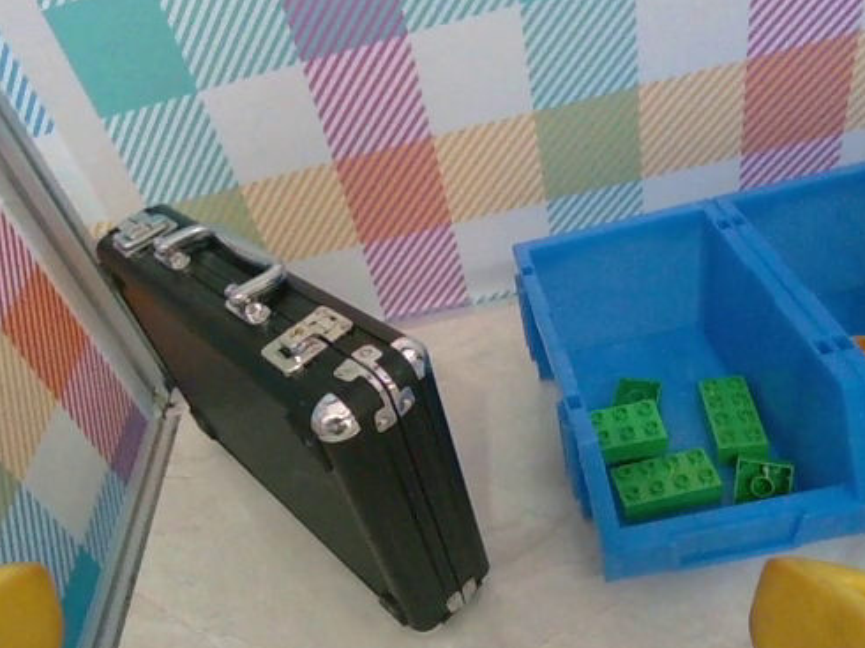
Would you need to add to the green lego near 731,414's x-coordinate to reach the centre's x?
No
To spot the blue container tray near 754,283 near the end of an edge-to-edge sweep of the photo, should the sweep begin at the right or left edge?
Left
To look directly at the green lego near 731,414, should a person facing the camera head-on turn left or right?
Left
